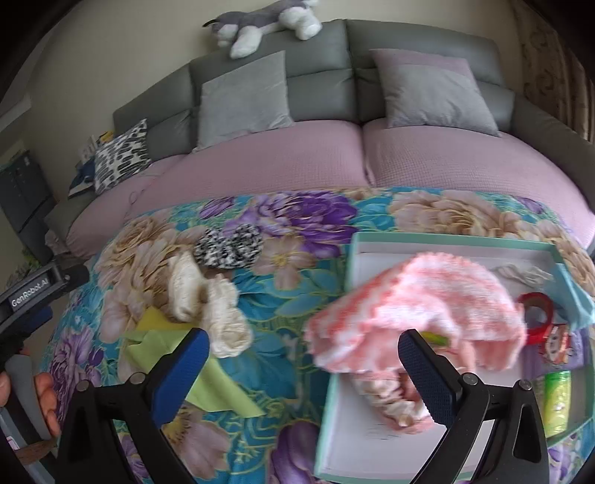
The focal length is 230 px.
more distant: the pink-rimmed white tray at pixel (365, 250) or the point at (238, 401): Can't see any pink-rimmed white tray
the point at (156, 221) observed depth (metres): 0.429
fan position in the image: Fan not found
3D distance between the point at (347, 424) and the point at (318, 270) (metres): 0.166
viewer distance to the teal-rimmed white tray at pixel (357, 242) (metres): 0.245
